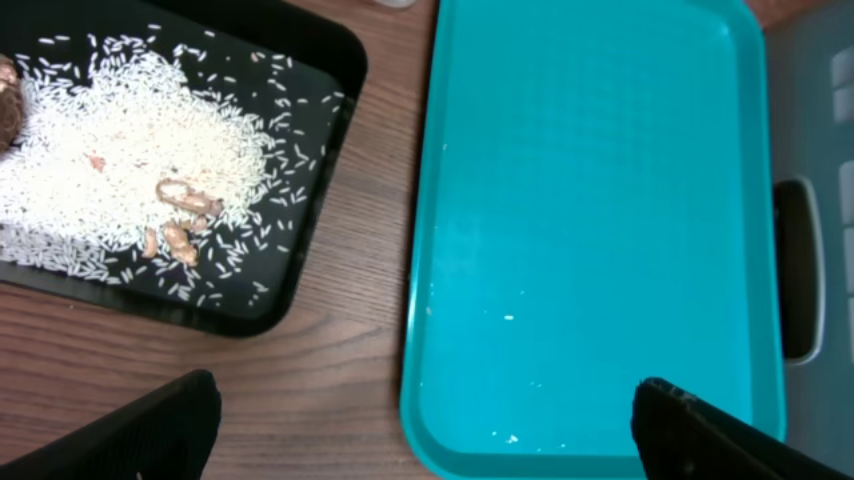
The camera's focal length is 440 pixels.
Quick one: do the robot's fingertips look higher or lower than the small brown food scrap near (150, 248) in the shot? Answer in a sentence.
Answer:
In the shot, the robot's fingertips appear lower than the small brown food scrap near (150, 248).
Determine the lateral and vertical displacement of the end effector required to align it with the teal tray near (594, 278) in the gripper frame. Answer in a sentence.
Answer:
It's 12.2 cm right and 9.2 cm down.
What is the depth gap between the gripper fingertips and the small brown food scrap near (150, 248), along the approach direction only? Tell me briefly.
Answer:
13.9 cm forward.
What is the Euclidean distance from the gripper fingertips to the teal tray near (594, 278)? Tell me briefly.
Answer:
About 25.4 cm straight-line.
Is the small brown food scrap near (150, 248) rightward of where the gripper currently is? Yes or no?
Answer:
no
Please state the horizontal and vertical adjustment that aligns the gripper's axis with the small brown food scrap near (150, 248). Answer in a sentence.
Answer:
Go 15.2 cm left and 3.6 cm down.
